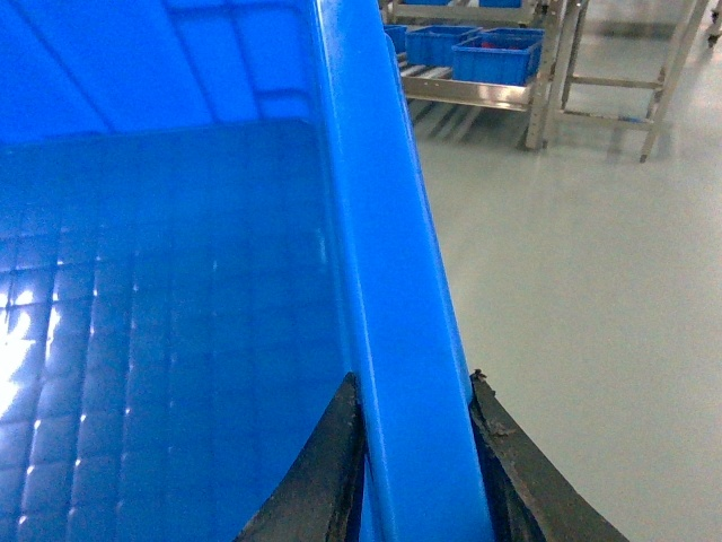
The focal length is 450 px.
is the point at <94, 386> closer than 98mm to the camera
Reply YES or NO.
NO
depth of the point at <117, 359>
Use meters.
Looks like 0.229m.
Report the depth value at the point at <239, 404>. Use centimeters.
It's roughly 22.0cm from the lens.
